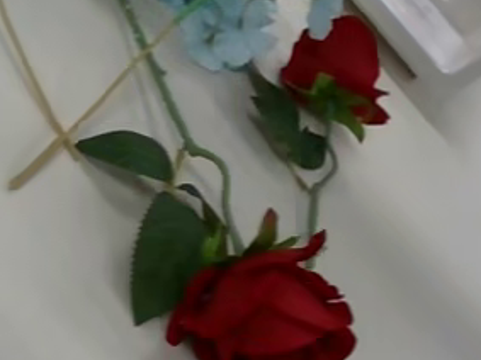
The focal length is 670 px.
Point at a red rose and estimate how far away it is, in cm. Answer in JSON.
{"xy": [264, 323], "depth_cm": 29.3}
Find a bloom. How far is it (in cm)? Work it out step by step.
Position in the image: (347, 67)
Edges: (283, 84), (378, 66)
Apparent size = sqrt((378 - 283)^2 + (84 - 66)^2) = 97 px
Actual size ≈ 7.3 cm
Distance = focal length * actual size / apparent size = 670 * 7.3 / 97 = 50.4 cm
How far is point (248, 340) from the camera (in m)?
0.294
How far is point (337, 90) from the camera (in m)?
0.499
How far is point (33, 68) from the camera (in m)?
0.375
